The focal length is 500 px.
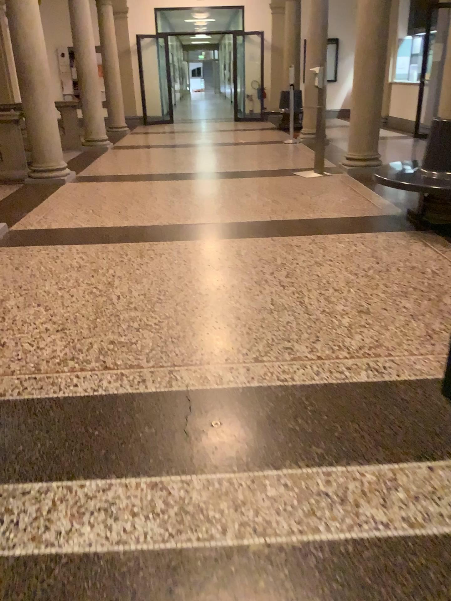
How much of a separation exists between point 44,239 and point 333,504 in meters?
3.47

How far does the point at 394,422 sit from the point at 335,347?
0.59 meters

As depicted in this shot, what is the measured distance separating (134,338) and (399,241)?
237cm

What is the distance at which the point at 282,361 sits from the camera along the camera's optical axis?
7.76ft

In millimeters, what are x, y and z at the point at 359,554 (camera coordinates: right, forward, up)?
(380, 1406, -732)

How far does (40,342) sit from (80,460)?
97 cm

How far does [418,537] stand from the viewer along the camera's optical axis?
1464 millimetres

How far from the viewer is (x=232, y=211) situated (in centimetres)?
485

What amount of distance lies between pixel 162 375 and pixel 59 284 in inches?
55.4

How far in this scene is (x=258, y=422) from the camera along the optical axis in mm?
1956

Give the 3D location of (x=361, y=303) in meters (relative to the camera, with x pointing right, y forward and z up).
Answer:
(0.80, 2.92, -0.05)

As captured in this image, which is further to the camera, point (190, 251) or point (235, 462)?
point (190, 251)

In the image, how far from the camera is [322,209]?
4.85 meters

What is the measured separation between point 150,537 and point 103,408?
700 mm

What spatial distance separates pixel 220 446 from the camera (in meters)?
1.85

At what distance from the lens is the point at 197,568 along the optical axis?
139 cm

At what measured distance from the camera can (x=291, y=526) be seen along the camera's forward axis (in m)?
1.50

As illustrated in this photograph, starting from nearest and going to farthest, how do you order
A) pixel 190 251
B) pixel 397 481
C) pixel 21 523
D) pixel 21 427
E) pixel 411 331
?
pixel 21 523
pixel 397 481
pixel 21 427
pixel 411 331
pixel 190 251

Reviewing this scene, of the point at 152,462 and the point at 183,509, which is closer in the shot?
the point at 183,509

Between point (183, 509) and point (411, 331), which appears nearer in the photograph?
point (183, 509)

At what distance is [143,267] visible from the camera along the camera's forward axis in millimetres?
3568

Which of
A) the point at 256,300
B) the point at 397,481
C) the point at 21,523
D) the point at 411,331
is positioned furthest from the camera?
the point at 256,300

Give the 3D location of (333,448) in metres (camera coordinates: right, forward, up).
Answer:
(0.40, 1.81, -0.56)
